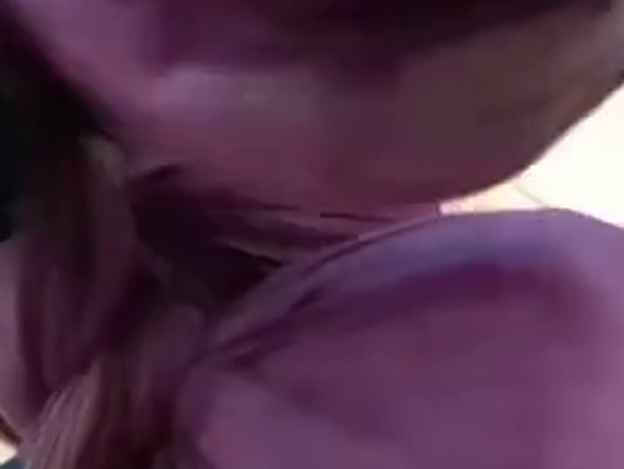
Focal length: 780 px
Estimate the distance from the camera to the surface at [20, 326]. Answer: 7.0 centimeters
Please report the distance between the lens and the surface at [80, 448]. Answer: 7.0 centimeters
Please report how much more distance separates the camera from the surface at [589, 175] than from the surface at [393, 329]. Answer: 37.7 centimeters
